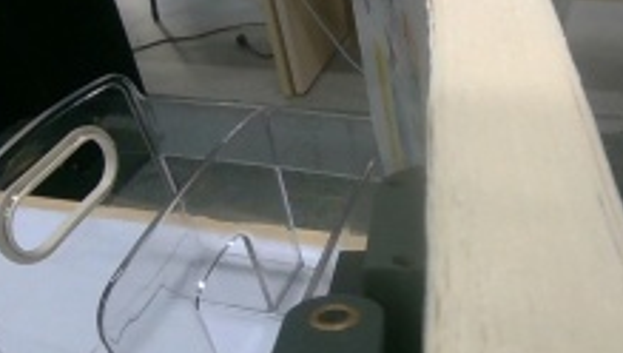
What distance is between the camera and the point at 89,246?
0.47 m

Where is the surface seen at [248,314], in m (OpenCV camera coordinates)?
(-0.036, 0.085, 0.391)

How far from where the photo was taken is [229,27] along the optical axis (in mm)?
2286

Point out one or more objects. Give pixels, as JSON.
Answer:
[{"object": "rack", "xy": [177, 260]}]

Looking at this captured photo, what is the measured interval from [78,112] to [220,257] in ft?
0.45

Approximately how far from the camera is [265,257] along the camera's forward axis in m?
0.42

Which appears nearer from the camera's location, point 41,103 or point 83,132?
point 83,132

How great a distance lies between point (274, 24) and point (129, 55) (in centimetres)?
41.3

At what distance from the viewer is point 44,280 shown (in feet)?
1.07

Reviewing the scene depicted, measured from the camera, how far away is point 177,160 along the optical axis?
1.241 feet

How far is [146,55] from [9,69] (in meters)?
0.68

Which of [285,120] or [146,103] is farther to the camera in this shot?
[146,103]

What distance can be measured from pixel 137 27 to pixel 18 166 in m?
2.21

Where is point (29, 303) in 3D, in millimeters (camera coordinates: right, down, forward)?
(-130, 60, 320)

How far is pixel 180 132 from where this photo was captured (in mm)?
366

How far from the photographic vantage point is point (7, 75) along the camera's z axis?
1587 mm

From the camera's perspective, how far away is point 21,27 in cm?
150.7

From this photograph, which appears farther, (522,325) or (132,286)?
(132,286)
